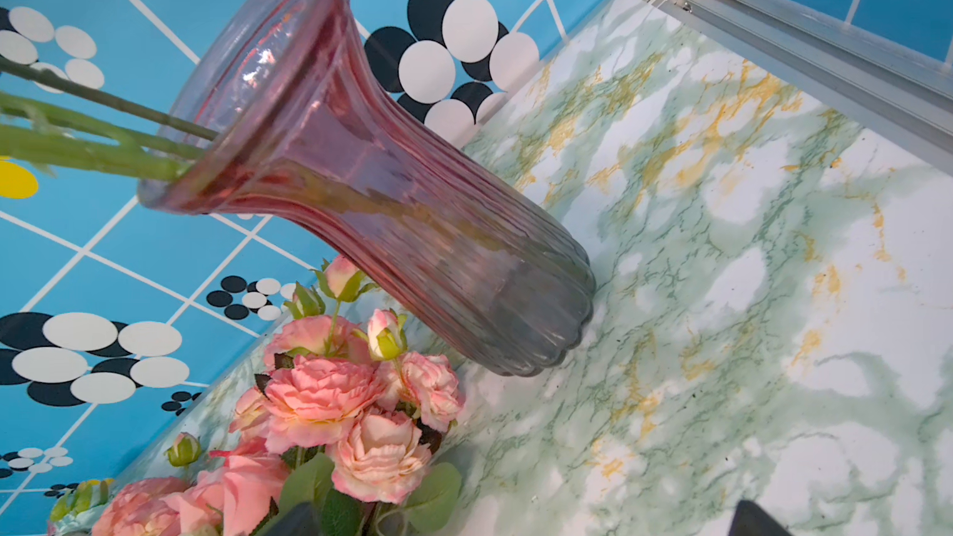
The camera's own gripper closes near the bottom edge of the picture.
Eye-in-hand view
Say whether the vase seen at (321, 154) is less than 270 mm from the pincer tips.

yep

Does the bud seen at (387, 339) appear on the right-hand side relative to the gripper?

nope

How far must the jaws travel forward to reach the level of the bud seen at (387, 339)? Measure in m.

0.169 m

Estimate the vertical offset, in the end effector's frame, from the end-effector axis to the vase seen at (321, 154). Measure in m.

up by 0.062 m

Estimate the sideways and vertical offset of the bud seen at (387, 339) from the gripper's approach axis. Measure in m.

left by 0.084 m / down by 0.064 m

